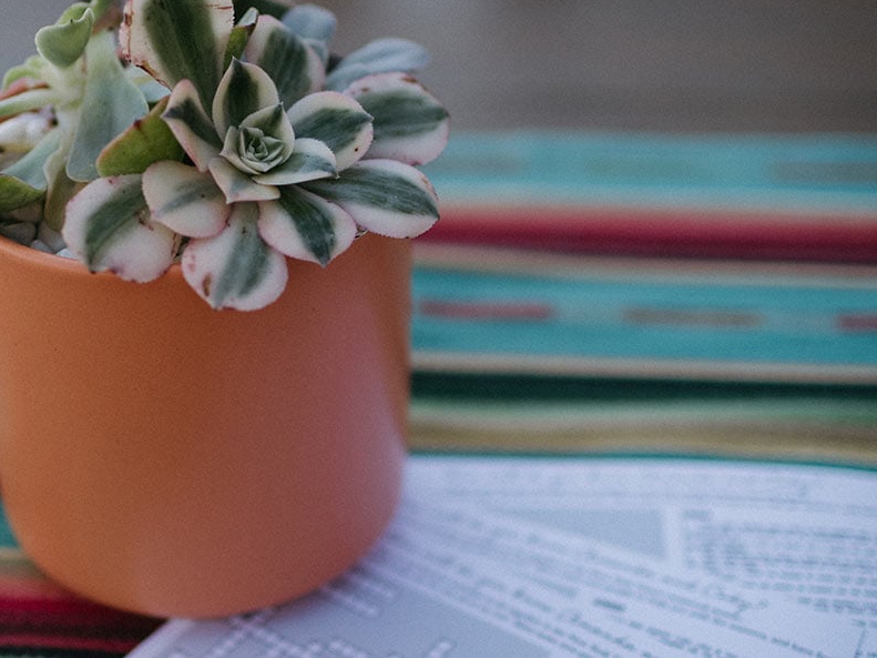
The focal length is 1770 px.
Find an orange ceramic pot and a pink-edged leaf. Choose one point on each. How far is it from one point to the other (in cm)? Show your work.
Orange ceramic pot: at (187, 422), depth ≈ 41.9 cm
Pink-edged leaf: at (383, 196), depth ≈ 40.1 cm
Difference in the image plane ≈ 6.9 cm
Depth difference = 41.9 − 40.1 = 1.8 cm
Total distance = √(difference in the image plane² + depth difference²) = √(6.9² + 1.8²) = 7.1 cm
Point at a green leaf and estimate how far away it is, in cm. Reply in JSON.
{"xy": [102, 108], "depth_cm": 41.2}
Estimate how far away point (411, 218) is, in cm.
39.9
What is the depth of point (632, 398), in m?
0.540
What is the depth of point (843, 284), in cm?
58.9
